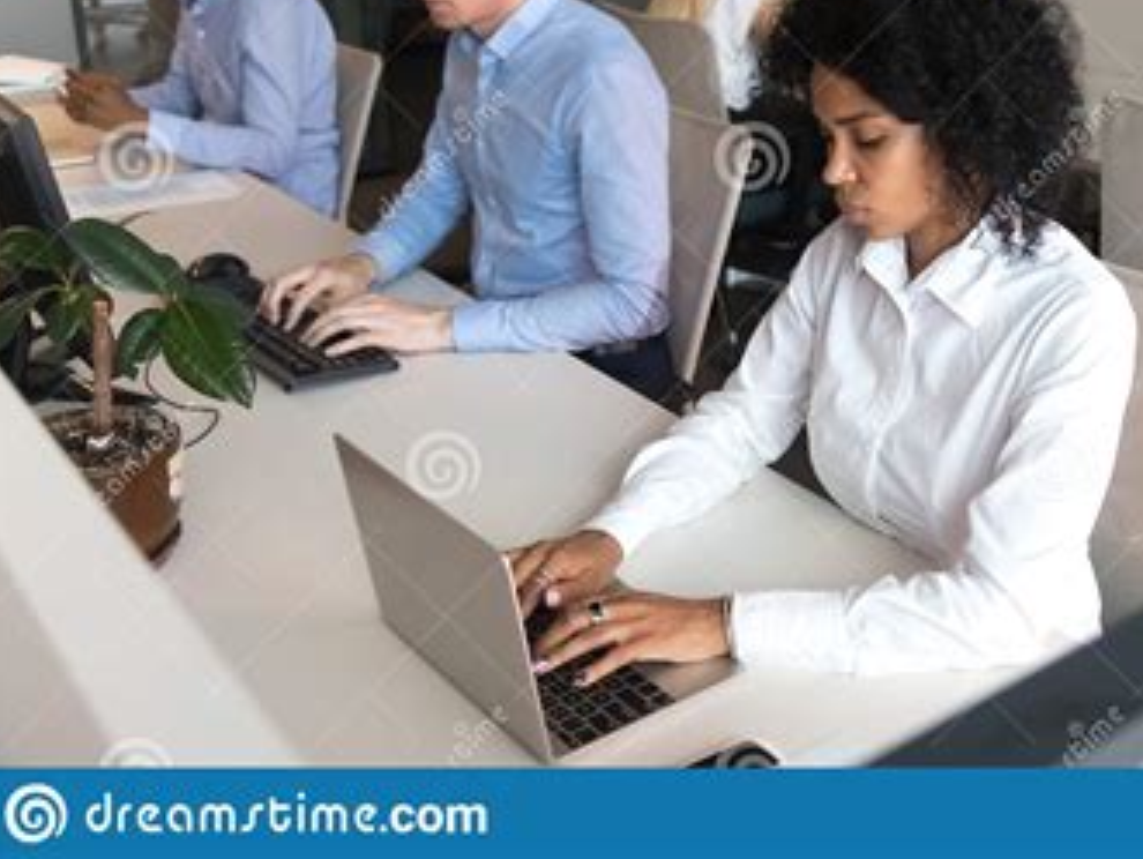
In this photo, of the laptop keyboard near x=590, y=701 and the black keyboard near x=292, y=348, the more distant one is the black keyboard.
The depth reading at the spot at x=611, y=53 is 3.11 meters.
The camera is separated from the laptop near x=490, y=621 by 2.04 meters.
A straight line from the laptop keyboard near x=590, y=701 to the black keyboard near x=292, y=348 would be 0.93 meters long.
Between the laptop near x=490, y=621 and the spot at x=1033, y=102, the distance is 0.87 meters.
